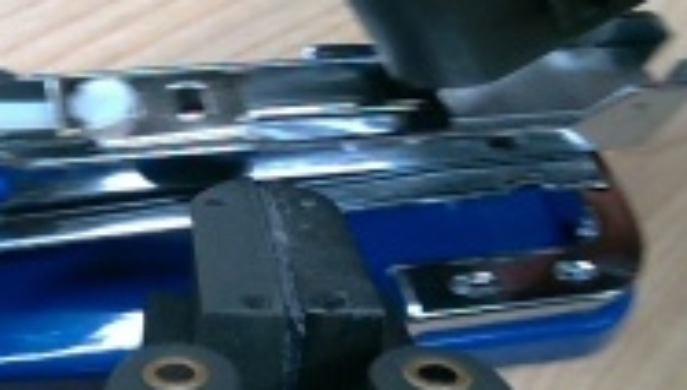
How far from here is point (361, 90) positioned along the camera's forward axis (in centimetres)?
11.6

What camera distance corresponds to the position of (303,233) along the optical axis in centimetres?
7.6

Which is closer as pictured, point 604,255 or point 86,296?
point 86,296

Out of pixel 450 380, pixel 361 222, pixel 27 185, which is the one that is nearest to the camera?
pixel 450 380

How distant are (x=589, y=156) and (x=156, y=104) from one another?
0.244 ft

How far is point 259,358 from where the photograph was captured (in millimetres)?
61

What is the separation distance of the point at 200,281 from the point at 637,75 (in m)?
0.085

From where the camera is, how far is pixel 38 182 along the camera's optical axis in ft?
0.303

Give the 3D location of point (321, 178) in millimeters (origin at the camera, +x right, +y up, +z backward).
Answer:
(-3, 2, -110)

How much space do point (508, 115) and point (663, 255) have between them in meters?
0.058

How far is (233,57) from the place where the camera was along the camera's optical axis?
15.7cm

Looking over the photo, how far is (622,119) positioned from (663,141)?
0.187ft

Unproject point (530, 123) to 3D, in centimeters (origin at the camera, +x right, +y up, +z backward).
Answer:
(2.7, 1.0, -12.7)

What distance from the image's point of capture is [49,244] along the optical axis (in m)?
0.097

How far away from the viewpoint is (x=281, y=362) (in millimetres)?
62

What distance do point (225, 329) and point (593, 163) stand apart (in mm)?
94

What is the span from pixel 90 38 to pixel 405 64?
2.91 inches

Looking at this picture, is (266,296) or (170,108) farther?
(170,108)

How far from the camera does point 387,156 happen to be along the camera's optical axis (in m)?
0.116

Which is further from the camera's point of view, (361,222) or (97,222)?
(361,222)

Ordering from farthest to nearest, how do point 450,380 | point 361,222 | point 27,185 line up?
point 361,222
point 27,185
point 450,380

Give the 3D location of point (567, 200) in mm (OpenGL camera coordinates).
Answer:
(35, -1, -137)

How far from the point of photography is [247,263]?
6.9cm
